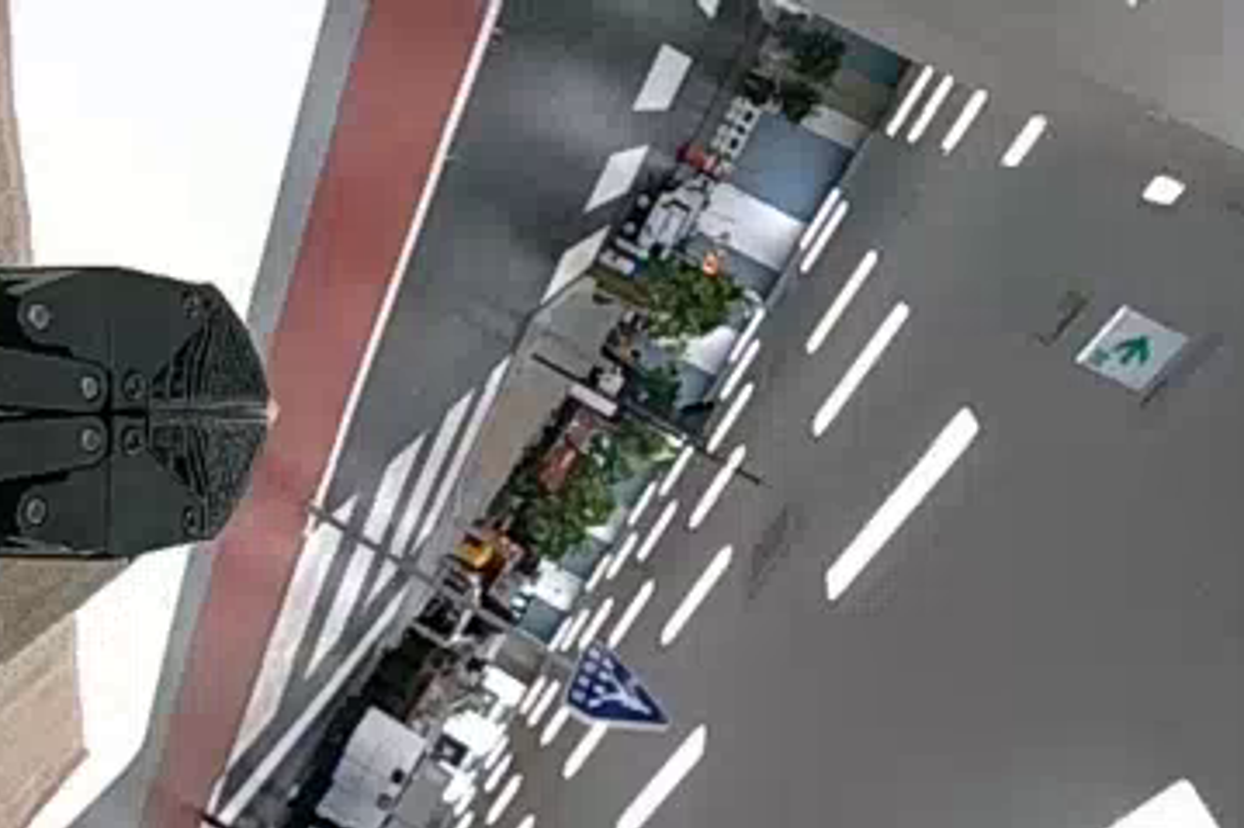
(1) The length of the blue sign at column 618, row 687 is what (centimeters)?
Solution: 47.2 centimeters.
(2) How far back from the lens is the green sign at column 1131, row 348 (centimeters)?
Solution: 249.4 centimeters.
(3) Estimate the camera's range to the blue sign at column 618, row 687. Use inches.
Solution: 137.5 inches.
